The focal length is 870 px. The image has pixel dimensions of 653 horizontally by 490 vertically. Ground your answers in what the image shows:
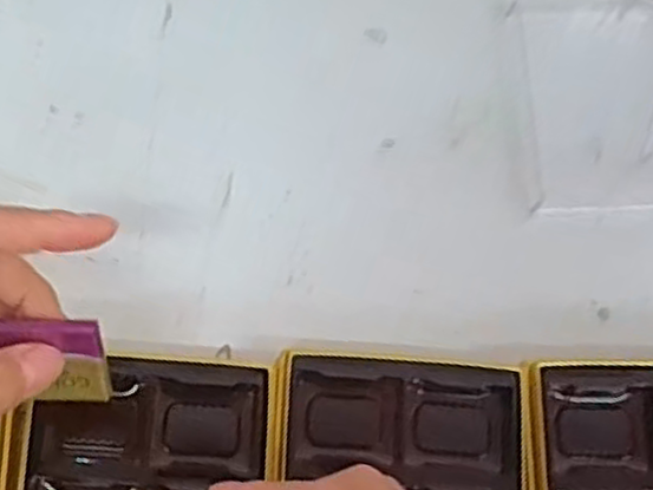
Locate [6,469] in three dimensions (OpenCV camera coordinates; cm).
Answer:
(-12.2, 8.5, 31.2)

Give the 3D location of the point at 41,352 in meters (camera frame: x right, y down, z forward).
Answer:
(-0.094, 0.035, 0.275)

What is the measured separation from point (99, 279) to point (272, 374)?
0.293 ft

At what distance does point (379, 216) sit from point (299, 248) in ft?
0.130

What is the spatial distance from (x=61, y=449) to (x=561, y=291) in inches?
8.96

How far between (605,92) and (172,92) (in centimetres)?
19.7

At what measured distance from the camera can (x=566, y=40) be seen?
0.433m

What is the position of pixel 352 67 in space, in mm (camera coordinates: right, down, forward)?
(11, -81, 423)

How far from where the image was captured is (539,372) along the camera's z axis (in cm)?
35.3

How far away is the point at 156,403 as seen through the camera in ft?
1.100

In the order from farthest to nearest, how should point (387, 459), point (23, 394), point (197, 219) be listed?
point (197, 219)
point (387, 459)
point (23, 394)

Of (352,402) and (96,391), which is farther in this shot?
(352,402)

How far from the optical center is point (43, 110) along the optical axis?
39.2 centimetres

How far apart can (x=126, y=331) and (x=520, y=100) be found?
0.685ft

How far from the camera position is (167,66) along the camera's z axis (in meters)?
0.409

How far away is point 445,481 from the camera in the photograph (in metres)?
0.340

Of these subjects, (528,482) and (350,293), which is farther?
(350,293)

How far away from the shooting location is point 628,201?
41.8 centimetres

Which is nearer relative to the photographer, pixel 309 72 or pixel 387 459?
pixel 387 459

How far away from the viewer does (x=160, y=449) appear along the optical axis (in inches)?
13.02

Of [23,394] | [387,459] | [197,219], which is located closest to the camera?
[23,394]

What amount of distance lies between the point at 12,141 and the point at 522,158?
0.756 feet

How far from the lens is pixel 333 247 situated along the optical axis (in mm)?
394
